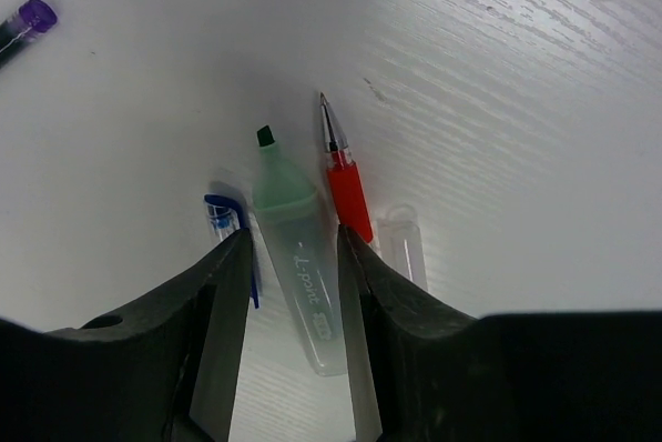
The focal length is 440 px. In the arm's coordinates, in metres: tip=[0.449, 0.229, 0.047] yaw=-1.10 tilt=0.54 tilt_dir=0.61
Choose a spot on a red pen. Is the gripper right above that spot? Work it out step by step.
Red pen: at (343, 172)
Spot straight below the gripper: (295, 228)
Error right in the image ≈ 0.016 m
Error up in the image ≈ 0.021 m
Image right, in the arm's axes = (cos(yaw), sin(yaw)) = (cos(-1.10), sin(-1.10)) = (0.454, -0.891)
Image up, in the arm's axes = (-sin(yaw), cos(yaw)) = (0.891, 0.454)
Move = error right × image right + error up × image up = 0.016 × (0.454, -0.891) + 0.021 × (0.891, 0.454) = (0.026, -0.005) m
Goal = tip + move = (0.449, 0.229) + (0.026, -0.005) = (0.475, 0.224) m
Length of the move = √(0.026² + (-0.005)²) = 0.026 m
Lined up (within 0.02 m)? 0.026 ≥ 0.02, so no
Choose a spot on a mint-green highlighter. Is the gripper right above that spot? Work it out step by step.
Mint-green highlighter: at (286, 198)
Spot straight below the gripper: (295, 228)
Error right in the image ≈ -0.003 m
Error up in the image ≈ 0.012 m
Image right, in the arm's axes = (cos(yaw), sin(yaw)) = (cos(-1.10), sin(-1.10)) = (0.454, -0.891)
Image up, in the arm's axes = (-sin(yaw), cos(yaw)) = (0.891, 0.454)
Move = error right × image right + error up × image up = -0.003 × (0.454, -0.891) + 0.012 × (0.891, 0.454) = (0.009, 0.008) m
Goal = tip + move = (0.449, 0.229) + (0.009, 0.008) = (0.458, 0.237) m
Length of the move = √(0.009² + 0.008²) = 0.012 m
Lined up (within 0.02 m)? 0.012 < 0.02, so yes
